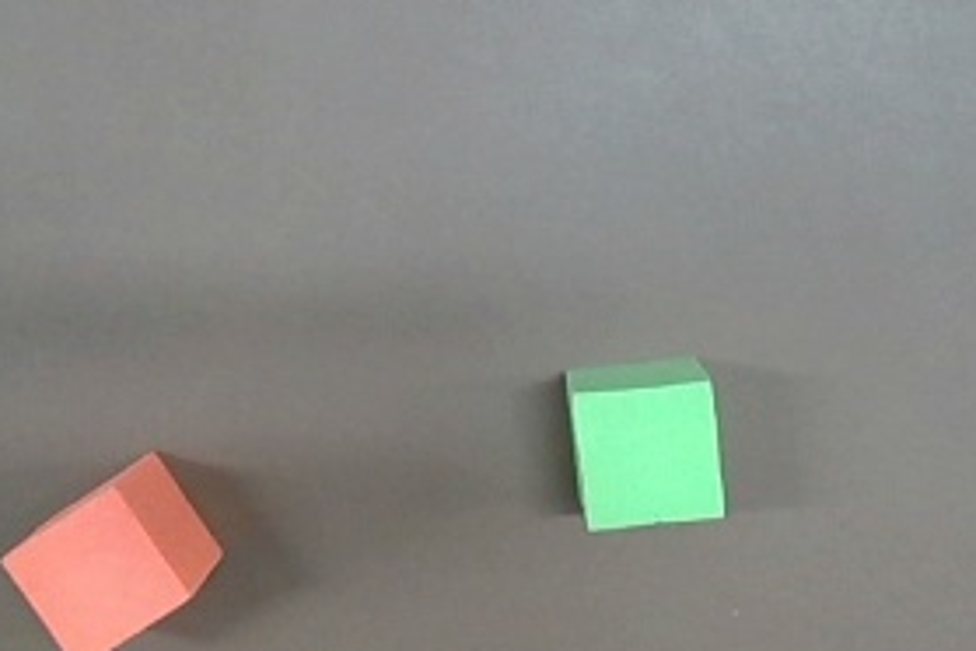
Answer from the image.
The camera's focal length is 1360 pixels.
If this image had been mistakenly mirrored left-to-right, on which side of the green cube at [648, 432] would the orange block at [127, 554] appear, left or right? right
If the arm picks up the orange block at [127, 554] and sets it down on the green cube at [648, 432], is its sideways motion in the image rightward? yes
